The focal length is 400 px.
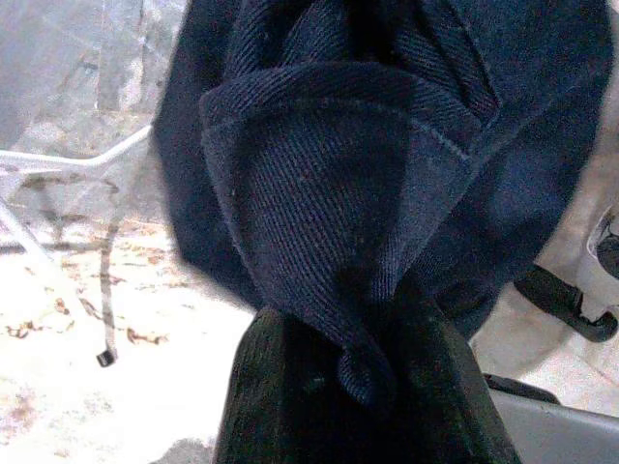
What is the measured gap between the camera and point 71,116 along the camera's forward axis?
1.049 metres

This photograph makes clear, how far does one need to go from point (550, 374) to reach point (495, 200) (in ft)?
2.453

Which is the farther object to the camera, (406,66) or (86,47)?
(86,47)

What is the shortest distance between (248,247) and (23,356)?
1.005m

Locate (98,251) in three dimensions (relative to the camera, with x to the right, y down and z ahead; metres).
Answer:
(-0.493, 0.047, 0.890)

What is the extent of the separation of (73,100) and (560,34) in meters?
1.260

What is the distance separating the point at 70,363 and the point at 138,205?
0.364m

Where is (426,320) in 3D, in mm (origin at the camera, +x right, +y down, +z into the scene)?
(19, 15, 66)

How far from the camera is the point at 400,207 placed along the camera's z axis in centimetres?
6.5

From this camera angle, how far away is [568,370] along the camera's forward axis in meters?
0.704

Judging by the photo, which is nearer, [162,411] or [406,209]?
[406,209]

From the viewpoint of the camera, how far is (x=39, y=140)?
1.031 meters

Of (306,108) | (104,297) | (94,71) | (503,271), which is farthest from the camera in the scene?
(94,71)

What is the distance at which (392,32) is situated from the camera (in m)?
0.067

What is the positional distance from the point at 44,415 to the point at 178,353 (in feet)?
0.953

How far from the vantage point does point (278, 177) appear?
0.199 ft

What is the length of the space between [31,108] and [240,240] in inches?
51.77

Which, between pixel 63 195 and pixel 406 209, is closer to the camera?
pixel 406 209

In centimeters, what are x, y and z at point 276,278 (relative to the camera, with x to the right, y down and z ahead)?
(-0.6, 0.8, 6.2)

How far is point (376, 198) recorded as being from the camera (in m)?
0.062

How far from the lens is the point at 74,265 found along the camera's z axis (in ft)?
2.904

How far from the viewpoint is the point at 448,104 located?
0.066 metres

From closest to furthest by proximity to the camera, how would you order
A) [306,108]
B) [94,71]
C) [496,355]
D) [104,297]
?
[306,108], [496,355], [104,297], [94,71]
